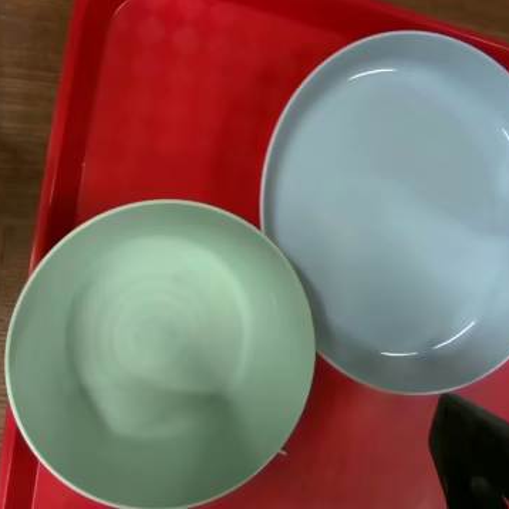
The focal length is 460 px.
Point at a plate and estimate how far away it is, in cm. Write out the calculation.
Pixel: (414, 168)
Edges: (345, 47), (493, 369)
Apparent size = √((493 − 345)² + (369 − 47)²) = 354 px
True size ≈ 18.3 cm
Depth = focal length × true size / apparent size = 460 × 18.3 / 354 = 23.8 cm
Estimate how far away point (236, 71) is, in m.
0.232
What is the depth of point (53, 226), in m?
0.201
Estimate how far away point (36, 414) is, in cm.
17.0
